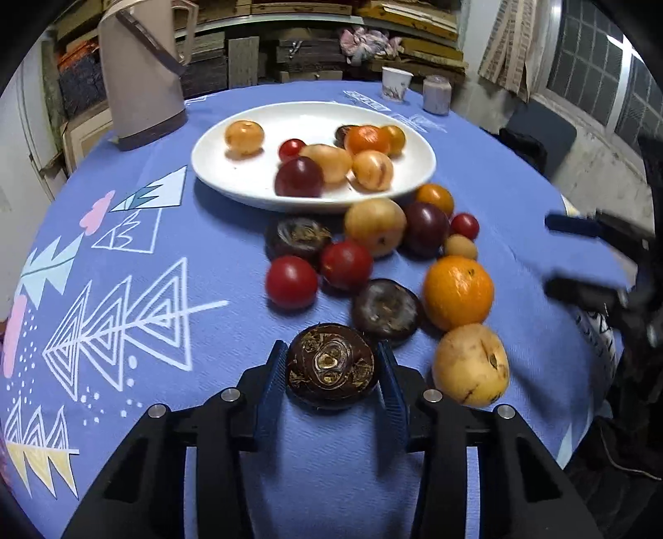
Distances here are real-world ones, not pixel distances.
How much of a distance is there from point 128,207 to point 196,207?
102mm

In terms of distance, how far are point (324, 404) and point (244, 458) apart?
0.053 meters

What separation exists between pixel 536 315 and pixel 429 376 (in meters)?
0.121

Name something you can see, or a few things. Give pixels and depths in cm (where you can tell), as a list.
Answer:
- can (436, 93): 41.4 cm
- yellow fruit (470, 365): 10.3 cm
- dark brown round fruit (330, 365): 10.2 cm
- white plate (232, 174): 22.3 cm
- paper cup (396, 83): 43.7 cm
- beige thermos jug (141, 79)

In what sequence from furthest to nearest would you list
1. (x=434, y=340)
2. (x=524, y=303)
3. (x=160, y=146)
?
(x=160, y=146) > (x=524, y=303) > (x=434, y=340)

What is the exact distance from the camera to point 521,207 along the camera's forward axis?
258 millimetres

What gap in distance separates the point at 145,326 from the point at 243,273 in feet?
0.262

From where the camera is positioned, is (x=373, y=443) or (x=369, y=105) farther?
(x=369, y=105)

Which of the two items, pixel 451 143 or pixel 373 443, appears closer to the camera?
pixel 373 443

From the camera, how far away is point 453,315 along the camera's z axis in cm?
12.8

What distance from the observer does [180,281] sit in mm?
158

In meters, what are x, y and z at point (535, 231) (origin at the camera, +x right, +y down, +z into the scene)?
(0.242, -0.060, 0.229)

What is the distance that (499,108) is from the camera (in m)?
1.078

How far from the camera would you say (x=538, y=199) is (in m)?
0.282

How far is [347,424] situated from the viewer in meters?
0.115

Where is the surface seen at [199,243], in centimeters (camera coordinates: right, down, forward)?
(-10.4, -3.1, 18.0)

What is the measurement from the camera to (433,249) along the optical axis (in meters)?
0.173

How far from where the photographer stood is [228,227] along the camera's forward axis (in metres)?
0.192
